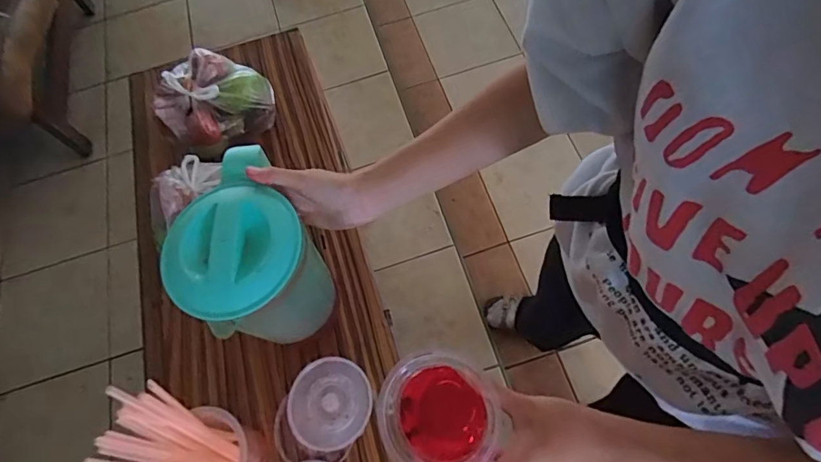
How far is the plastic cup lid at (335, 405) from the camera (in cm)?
56.1
